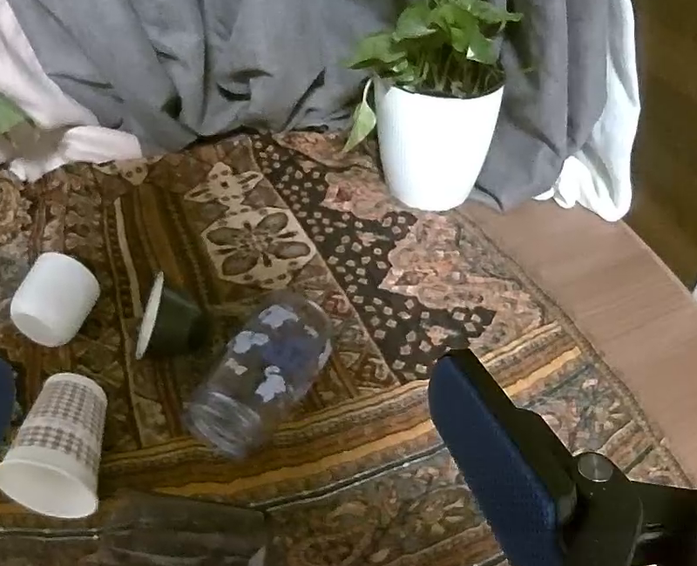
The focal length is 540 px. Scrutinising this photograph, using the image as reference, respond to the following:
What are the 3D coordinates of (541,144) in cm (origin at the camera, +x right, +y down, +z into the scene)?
(22.2, -14.3, 56.1)

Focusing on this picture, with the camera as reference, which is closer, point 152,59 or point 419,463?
point 419,463

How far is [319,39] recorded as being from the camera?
21.22 inches

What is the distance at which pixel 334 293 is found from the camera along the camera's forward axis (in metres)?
0.505

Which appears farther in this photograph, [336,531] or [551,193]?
[551,193]

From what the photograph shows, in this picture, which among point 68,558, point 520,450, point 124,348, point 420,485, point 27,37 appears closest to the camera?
point 520,450

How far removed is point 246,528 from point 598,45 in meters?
0.536

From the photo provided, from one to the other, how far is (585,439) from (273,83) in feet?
1.511

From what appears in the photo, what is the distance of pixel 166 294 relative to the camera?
402 millimetres

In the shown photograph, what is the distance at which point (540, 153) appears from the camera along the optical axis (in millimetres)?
565

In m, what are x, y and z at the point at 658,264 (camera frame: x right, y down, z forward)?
(0.367, -0.006, 0.553)

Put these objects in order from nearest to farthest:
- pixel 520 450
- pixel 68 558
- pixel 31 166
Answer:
pixel 520 450
pixel 68 558
pixel 31 166

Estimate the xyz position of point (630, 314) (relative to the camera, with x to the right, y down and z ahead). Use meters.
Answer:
(0.292, 0.042, 0.496)

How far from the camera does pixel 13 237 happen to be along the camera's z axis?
529mm

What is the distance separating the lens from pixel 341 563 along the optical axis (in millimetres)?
324

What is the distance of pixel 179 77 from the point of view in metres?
0.533

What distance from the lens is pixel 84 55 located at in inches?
20.39

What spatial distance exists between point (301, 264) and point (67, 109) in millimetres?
345

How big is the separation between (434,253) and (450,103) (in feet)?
0.499

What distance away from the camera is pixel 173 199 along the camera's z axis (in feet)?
1.954

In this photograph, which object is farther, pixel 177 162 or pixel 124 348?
pixel 177 162

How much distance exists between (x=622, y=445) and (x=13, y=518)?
469 millimetres

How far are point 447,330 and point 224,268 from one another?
22.3 centimetres
